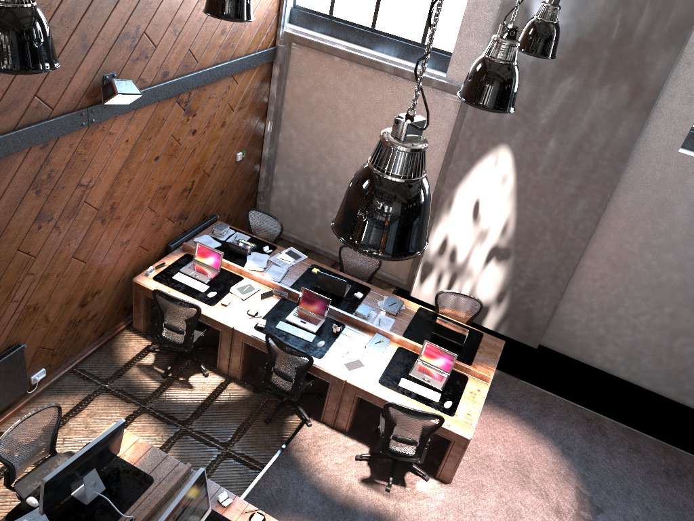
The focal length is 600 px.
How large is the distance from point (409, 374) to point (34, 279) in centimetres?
383

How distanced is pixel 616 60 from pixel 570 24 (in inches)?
24.1

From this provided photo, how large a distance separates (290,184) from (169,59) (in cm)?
322

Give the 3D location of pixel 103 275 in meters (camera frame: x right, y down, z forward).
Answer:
(-2.66, 0.16, 6.55)

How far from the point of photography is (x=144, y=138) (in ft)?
20.7

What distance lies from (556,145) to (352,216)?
5117 mm

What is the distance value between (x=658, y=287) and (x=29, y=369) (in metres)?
7.29

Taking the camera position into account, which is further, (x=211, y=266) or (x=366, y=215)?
(x=211, y=266)

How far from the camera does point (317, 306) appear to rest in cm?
686

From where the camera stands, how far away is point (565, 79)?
6.59 metres

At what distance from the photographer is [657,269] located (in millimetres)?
7439

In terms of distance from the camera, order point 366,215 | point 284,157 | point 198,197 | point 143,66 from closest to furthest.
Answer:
point 366,215
point 143,66
point 198,197
point 284,157

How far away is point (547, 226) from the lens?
742 cm

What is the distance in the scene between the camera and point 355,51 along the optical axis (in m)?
7.76

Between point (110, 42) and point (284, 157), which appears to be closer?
point (110, 42)

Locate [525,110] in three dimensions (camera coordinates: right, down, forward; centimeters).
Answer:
(205, -172, 691)

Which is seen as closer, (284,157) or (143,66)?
(143,66)

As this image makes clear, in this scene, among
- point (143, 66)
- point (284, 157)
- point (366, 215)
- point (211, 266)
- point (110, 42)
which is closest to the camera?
point (366, 215)

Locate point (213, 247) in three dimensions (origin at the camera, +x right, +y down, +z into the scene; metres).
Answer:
(-1.71, -0.17, 7.70)

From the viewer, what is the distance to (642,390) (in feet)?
26.9

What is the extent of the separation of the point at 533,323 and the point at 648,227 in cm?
189

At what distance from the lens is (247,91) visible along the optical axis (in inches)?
310

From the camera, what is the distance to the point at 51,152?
5.22 meters
